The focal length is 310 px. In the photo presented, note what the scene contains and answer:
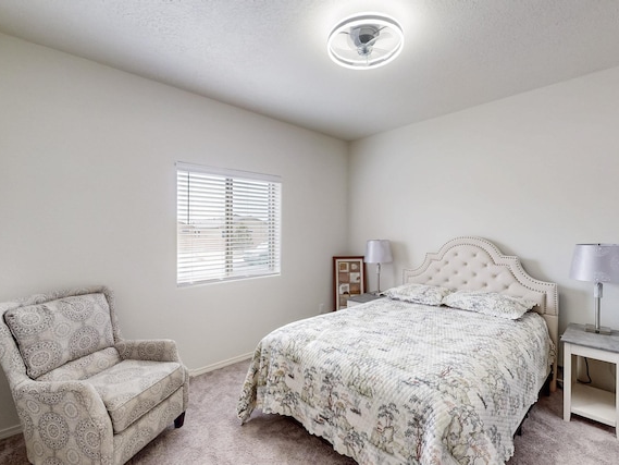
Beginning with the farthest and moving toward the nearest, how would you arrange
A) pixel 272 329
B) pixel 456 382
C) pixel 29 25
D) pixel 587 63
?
pixel 272 329
pixel 587 63
pixel 29 25
pixel 456 382

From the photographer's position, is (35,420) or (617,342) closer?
(35,420)

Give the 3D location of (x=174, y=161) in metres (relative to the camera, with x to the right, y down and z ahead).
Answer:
(-1.25, -0.65, 2.86)

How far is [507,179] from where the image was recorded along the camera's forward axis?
3.14 meters

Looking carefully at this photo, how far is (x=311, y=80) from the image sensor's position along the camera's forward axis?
8.89ft

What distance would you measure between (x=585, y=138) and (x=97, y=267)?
420cm

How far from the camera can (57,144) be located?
2.27 meters

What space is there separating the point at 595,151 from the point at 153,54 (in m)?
3.66

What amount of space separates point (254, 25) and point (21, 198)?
197cm

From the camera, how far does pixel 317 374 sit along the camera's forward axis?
1.90 metres

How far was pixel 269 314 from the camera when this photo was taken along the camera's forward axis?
3656 mm

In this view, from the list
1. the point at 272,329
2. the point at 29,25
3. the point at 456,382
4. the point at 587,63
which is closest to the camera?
the point at 456,382

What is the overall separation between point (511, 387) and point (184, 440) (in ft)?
6.74

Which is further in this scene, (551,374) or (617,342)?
(551,374)

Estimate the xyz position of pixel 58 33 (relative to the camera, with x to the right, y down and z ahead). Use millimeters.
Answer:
(-1695, -1341, 2076)

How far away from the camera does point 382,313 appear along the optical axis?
283 centimetres

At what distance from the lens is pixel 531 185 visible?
2994mm

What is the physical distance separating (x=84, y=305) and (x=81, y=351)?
0.31 metres

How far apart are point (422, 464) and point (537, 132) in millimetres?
3001

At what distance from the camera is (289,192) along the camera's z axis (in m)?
3.83

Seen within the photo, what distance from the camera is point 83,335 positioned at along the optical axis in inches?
81.7

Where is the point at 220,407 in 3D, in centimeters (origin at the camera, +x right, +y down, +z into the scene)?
(-71, 138, 245)

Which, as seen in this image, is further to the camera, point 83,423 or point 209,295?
point 209,295
